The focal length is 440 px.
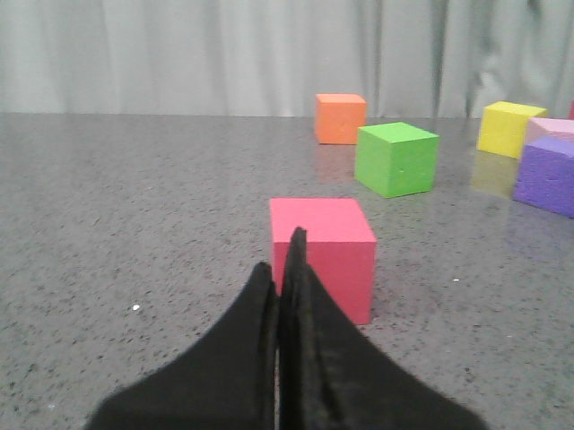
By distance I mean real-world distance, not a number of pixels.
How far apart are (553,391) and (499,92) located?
656 millimetres

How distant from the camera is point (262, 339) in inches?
3.19

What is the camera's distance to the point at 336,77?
74.7cm

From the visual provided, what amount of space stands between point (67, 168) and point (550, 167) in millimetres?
511

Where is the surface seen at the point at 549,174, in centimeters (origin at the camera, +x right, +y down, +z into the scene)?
(25.4, -2.0, 43.1)

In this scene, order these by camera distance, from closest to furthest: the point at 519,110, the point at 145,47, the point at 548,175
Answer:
the point at 548,175
the point at 519,110
the point at 145,47

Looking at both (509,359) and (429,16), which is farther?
(429,16)

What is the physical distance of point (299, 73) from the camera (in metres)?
0.742

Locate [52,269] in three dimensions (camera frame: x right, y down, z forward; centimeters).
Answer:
(-17.1, 5.4, 32.3)

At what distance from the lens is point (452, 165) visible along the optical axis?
0.558m

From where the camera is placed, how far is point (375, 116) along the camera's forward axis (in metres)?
0.779

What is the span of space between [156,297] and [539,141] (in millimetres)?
399

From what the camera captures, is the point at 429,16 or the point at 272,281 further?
the point at 429,16

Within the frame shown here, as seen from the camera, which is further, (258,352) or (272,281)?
(272,281)

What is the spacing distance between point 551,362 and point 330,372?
0.808 ft

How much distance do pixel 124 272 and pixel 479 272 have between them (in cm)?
26.5

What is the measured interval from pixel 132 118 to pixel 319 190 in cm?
39.6

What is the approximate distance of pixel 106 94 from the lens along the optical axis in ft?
2.397

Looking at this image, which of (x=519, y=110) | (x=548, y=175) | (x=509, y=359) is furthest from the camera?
(x=519, y=110)

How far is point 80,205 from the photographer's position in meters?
0.420

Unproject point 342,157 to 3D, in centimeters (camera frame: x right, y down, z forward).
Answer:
(7.1, -5.0, 57.5)

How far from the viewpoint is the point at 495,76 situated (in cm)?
76.9

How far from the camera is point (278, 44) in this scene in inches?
28.49
